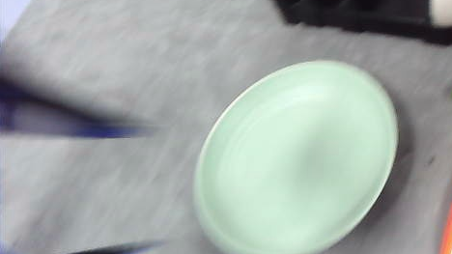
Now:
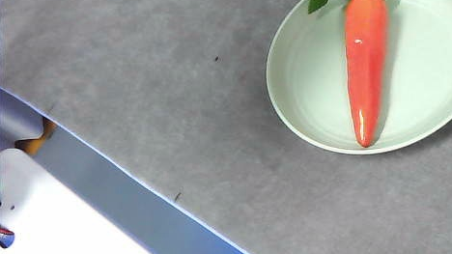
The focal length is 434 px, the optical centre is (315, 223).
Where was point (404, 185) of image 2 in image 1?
out of view
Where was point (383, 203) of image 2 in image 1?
out of view
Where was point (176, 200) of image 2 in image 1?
out of view
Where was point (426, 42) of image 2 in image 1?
[340, 139]
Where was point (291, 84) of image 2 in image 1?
[221, 195]
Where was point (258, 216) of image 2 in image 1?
out of view
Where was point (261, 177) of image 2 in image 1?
out of view
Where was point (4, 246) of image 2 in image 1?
out of view
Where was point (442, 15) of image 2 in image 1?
[352, 110]
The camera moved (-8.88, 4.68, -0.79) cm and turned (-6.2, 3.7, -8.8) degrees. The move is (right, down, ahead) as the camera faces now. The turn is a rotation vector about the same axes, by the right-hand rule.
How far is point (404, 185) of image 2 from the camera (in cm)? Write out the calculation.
In image 1: out of view, so can't triangulate
Depth by eye ≈ 37.1 cm
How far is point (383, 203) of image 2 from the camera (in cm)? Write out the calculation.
In image 1: out of view, so can't triangulate
Depth by eye ≈ 37.2 cm
